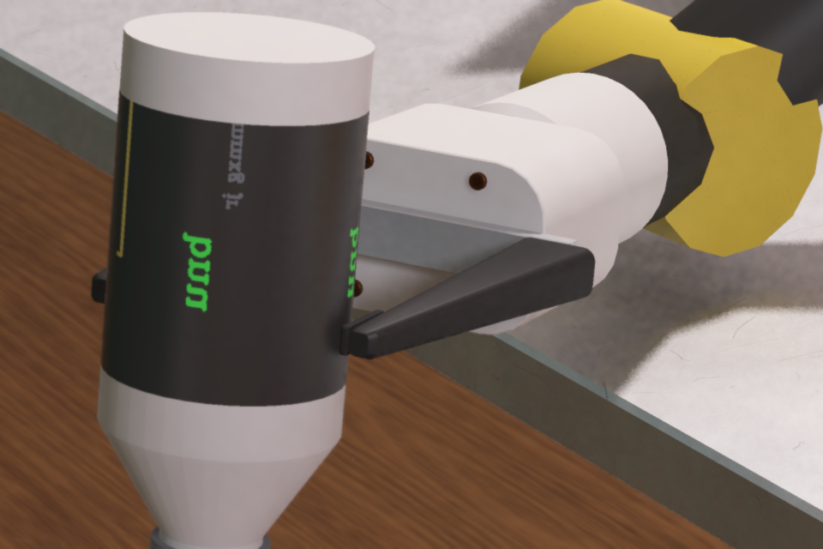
Find which of point [791, 84] and the bottle near [231, 265] lies farther from the camera.
Options: point [791, 84] | the bottle near [231, 265]
Answer: point [791, 84]
Find which of point [72, 448] and point [334, 153] lies farther from the camera.
Options: point [334, 153] | point [72, 448]
Answer: point [72, 448]
Find which of point [187, 177] and point [696, 507] lies farther from the camera.
Options: point [696, 507] | point [187, 177]
Answer: point [696, 507]
